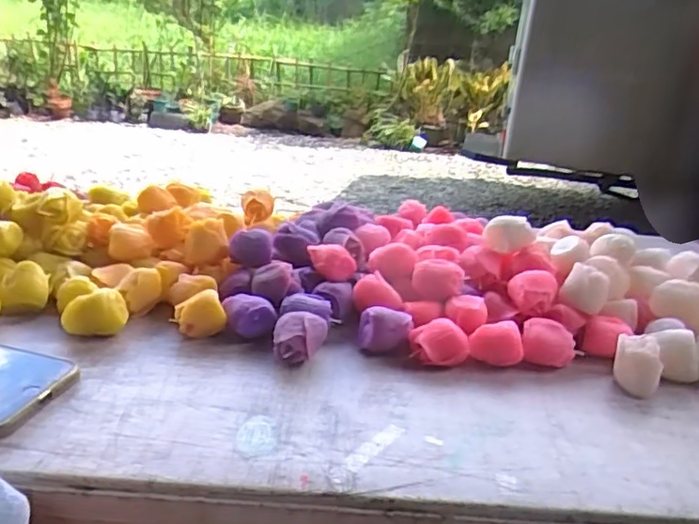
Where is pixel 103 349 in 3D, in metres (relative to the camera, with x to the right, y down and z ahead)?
(-0.193, 0.069, 0.468)

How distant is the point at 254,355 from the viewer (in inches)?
18.63

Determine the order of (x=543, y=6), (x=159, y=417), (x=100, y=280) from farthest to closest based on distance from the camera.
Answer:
1. (x=543, y=6)
2. (x=100, y=280)
3. (x=159, y=417)

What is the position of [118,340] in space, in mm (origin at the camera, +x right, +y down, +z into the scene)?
(-186, 63, 482)

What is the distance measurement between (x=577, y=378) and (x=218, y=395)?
27.9 centimetres

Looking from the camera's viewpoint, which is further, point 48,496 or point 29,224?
point 29,224

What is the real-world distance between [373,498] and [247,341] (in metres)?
0.187

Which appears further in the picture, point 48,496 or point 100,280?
point 100,280

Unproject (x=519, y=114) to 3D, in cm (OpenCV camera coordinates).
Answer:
(79.6, -69.4, 280.4)

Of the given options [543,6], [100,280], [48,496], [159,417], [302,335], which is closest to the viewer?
[48,496]

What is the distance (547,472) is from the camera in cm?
36.7

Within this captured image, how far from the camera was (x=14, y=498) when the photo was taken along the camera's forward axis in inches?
12.55

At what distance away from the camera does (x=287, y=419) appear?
0.399 meters

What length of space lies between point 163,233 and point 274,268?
5.63 inches

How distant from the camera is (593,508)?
0.341 m

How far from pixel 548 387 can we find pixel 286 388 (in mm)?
201

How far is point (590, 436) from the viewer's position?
15.94 inches

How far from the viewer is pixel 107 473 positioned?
0.347 metres

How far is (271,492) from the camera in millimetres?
341

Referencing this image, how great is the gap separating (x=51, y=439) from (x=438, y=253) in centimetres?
34.7

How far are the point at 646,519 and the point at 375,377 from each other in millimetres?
199

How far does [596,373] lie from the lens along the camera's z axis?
0.485 metres

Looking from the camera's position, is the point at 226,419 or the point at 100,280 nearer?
the point at 226,419
